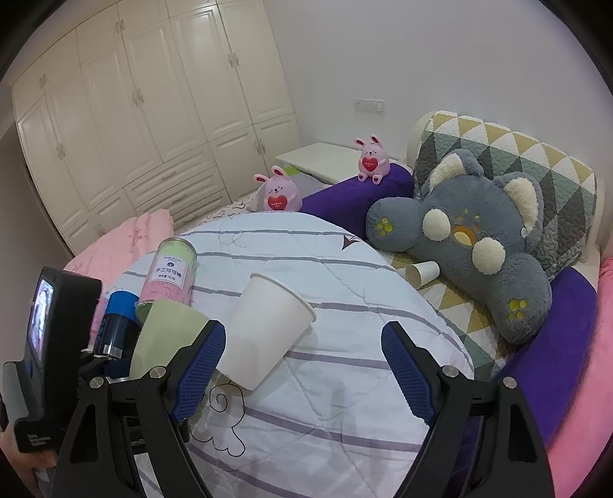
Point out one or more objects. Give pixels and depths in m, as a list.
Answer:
- grey plush toy (471, 238): 0.493 m

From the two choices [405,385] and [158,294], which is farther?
[158,294]

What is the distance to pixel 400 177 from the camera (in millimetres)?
757

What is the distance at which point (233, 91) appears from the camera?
1.466m

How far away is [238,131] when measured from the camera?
1.683 metres

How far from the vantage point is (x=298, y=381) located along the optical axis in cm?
18.8

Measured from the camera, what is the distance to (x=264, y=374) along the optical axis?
0.181 metres

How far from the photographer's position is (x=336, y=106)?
1296mm

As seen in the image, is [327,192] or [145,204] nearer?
[327,192]

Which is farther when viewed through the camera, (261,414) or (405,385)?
(261,414)

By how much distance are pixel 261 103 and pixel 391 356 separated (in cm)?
208.7

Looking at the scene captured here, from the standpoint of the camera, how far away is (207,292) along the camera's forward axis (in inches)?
11.97

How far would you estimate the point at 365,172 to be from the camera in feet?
2.473

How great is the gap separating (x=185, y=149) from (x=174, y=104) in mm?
401

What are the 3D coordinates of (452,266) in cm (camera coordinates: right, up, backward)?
(41.3, -1.0, -55.5)

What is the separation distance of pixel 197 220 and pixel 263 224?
1.725 meters

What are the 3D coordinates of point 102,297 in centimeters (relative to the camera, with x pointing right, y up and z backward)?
(-32.3, -5.7, -27.6)

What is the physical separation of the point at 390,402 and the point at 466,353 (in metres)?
0.135
